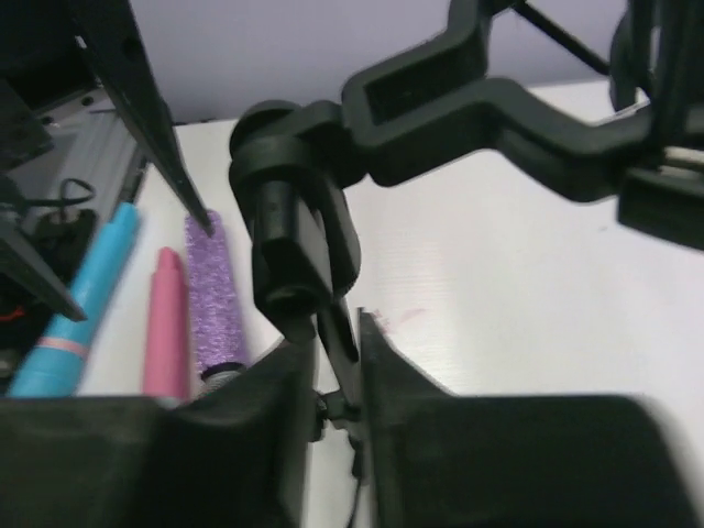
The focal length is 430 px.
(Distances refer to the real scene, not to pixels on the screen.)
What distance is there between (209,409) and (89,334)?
0.41 m

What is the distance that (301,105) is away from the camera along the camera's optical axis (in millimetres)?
609

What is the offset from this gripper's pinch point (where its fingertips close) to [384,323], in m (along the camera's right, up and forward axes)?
(0.033, -0.032, 0.240)

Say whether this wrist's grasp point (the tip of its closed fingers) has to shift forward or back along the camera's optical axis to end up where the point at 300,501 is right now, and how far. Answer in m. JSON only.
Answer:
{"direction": "back", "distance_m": 0.054}

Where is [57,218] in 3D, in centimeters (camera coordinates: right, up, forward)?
(-34.6, 5.6, 49.6)

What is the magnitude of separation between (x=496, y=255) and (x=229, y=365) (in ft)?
0.86

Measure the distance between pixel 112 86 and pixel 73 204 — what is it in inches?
16.53

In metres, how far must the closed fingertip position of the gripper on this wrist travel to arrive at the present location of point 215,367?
0.23

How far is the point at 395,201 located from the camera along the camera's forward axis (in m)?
0.46

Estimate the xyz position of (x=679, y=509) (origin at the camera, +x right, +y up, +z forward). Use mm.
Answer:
(22, -17, 29)

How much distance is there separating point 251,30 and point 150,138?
416 mm

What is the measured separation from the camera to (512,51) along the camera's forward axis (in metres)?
0.56

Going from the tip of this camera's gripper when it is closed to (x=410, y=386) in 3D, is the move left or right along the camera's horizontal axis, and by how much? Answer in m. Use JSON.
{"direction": "right", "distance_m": 0.017}

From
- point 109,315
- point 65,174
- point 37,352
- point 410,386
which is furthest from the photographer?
point 65,174

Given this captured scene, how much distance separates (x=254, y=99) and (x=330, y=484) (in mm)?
499

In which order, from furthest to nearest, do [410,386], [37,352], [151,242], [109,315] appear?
[151,242] > [109,315] > [37,352] > [410,386]

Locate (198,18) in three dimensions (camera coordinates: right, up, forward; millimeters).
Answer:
(-186, 295, 508)

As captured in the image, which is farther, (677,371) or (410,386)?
(677,371)

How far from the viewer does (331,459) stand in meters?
0.33

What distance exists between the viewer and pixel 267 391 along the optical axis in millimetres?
82

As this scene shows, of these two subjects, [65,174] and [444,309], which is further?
[65,174]

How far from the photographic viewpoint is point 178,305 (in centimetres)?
40.9

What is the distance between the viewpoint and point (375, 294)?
406mm

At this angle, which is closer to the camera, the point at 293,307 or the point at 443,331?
the point at 293,307

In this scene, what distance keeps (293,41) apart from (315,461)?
480mm

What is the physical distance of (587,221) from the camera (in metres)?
0.42

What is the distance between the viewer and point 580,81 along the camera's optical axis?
1.791 ft
